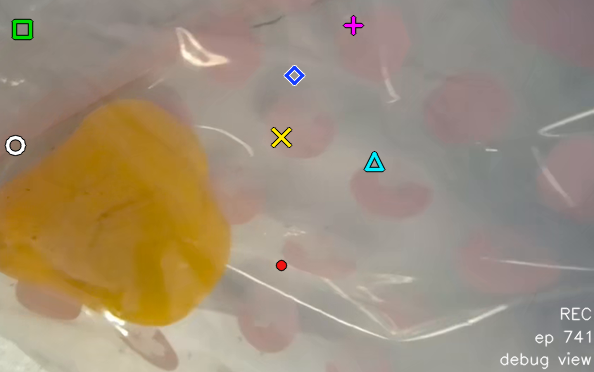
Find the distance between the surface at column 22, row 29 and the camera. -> Approx. 6.2 inches.
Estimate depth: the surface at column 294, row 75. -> Approx. 8.6 inches.
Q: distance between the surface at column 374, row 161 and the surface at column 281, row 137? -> Approx. 2.0 inches.
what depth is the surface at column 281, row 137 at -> Approx. 8.7 inches.
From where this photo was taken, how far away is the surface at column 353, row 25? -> Approx. 9.1 inches.
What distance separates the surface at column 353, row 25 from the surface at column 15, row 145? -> Approx. 6.2 inches.
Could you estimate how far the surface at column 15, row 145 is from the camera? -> Approx. 6.4 inches.
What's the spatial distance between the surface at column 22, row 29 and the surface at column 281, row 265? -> Approx. 5.8 inches.
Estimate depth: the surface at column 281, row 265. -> Approx. 9.0 inches.
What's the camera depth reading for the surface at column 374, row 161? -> Approx. 9.7 inches.
